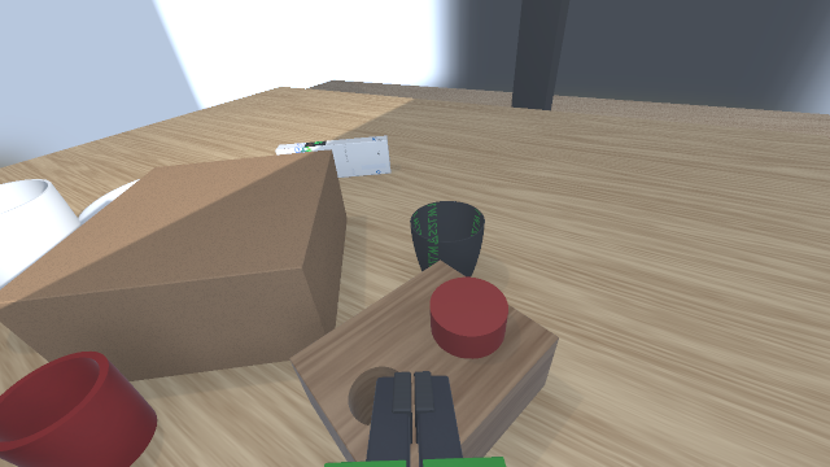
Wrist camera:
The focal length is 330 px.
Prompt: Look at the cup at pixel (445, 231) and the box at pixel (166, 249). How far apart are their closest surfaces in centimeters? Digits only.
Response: 7.3

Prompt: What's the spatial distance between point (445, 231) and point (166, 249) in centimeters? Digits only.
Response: 22.9

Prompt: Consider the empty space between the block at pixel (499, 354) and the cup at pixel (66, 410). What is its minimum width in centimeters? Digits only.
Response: 10.0

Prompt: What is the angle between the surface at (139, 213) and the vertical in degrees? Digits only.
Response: 90

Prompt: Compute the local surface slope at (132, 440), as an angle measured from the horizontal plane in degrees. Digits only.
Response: 87

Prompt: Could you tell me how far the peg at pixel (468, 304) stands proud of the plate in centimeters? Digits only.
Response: 2.1

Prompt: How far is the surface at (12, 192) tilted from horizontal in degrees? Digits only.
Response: 90

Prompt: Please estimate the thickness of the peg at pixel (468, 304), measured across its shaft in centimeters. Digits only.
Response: 4.6

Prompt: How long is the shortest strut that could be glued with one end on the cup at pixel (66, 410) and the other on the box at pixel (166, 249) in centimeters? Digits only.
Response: 1.7

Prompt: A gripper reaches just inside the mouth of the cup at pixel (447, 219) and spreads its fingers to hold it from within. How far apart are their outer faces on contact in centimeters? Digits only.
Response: 6.3

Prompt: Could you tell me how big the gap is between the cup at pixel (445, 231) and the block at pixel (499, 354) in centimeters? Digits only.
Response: 1.1

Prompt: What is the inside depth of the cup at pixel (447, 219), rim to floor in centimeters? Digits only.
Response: 5.9

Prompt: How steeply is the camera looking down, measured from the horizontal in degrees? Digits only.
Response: 36

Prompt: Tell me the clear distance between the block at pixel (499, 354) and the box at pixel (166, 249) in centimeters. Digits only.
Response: 2.3

